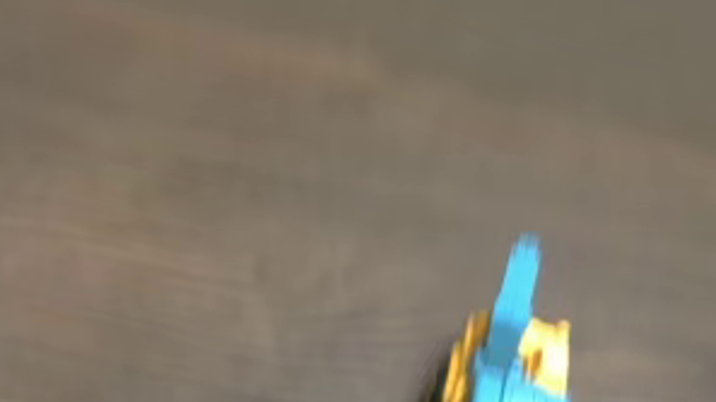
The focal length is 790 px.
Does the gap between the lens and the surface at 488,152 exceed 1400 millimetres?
no
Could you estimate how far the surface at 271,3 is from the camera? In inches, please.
The depth is 24.1 inches.
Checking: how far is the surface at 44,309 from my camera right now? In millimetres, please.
383 millimetres or so.
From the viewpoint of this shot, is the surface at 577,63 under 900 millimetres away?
yes
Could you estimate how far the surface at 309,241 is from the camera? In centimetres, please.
The depth is 45.2 centimetres.
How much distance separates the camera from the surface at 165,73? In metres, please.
Roughly 0.559 metres from the viewpoint.
